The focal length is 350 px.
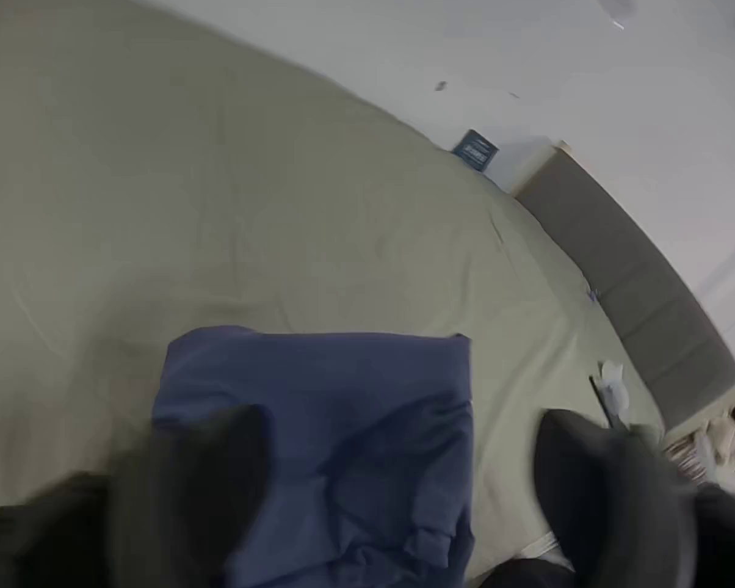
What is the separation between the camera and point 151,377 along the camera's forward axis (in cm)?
19.6

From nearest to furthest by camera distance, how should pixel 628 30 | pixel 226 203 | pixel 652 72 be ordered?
pixel 226 203 < pixel 628 30 < pixel 652 72

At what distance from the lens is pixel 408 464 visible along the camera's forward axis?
0.648 ft

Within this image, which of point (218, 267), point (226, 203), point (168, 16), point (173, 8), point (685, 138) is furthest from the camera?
point (685, 138)

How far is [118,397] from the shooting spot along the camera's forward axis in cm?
17.4

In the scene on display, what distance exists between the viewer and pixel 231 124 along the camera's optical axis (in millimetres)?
425

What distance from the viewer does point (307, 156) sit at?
1.635ft

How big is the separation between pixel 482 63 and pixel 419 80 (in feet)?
0.805

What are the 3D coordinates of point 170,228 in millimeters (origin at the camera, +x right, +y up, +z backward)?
(-174, 54, -272)

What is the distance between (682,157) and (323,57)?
7.162 ft

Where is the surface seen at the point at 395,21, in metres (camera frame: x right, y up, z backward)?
(0.065, 0.842, -0.850)

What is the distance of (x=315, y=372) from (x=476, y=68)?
1241 millimetres

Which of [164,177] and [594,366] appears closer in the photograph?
[164,177]

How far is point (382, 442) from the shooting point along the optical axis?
203 mm

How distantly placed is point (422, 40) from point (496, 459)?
3.792ft

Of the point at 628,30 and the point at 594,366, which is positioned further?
the point at 628,30

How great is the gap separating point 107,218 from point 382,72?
1.033 metres

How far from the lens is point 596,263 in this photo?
3.318 ft

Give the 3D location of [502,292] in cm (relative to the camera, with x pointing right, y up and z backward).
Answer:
(25.0, 0.1, -61.2)

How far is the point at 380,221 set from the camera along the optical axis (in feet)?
1.646

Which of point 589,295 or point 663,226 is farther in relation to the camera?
point 663,226

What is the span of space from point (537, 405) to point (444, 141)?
3.575 ft

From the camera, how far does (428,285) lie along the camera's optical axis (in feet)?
1.536
